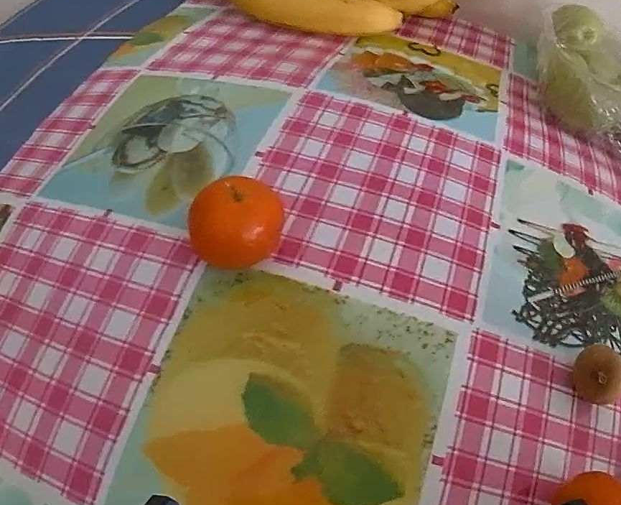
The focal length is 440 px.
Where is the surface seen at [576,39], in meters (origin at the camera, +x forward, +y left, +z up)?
(0.268, -0.189, 0.180)

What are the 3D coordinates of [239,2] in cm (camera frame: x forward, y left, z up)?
(31.5, 6.1, 20.7)

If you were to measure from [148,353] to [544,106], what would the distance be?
298 mm

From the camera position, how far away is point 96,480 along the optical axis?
0.444 ft

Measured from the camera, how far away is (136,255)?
0.192 metres

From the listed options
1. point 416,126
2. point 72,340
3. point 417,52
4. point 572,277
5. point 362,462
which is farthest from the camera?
point 417,52

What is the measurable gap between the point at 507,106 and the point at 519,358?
0.189 m

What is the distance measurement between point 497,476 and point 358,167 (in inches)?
6.35

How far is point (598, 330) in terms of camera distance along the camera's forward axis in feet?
0.591

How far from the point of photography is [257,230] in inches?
6.68

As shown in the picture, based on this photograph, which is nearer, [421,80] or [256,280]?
[256,280]

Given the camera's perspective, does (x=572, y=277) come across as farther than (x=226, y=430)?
Yes

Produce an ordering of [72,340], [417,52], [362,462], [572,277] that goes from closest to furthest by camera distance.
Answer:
[362,462], [72,340], [572,277], [417,52]

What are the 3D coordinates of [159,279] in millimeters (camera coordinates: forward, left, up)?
(185, 66, -9)

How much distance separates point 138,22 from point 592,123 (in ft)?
1.205

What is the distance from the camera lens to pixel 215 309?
178 mm

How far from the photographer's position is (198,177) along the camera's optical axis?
0.723 ft

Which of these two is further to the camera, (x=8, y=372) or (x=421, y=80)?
(x=421, y=80)

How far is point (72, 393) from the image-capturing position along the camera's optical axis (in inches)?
6.10

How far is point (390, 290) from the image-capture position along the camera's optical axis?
0.185 meters

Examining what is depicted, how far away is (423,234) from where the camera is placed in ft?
0.667

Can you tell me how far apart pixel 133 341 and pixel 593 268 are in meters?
0.226

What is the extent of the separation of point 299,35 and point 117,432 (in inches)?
11.68
